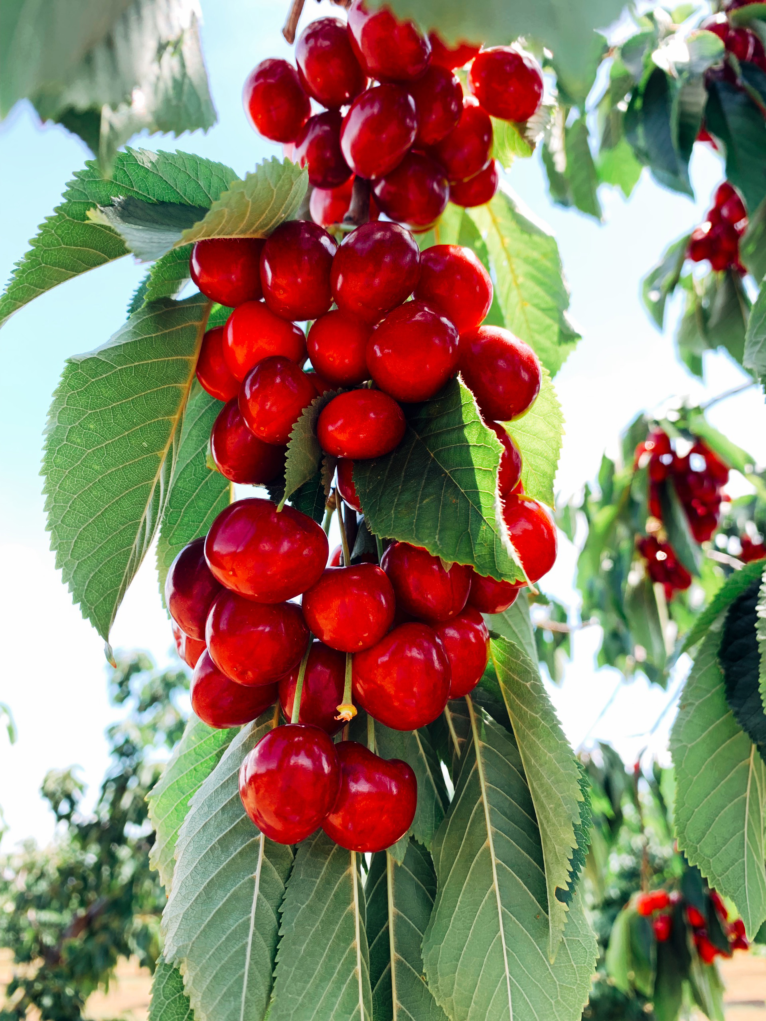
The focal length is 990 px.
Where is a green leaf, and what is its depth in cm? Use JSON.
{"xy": [117, 451], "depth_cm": 25.7}
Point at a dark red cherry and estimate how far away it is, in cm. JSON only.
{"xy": [265, 550], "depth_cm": 21.9}
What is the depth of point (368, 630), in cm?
22.4
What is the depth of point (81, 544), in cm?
25.2
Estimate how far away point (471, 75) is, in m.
0.313
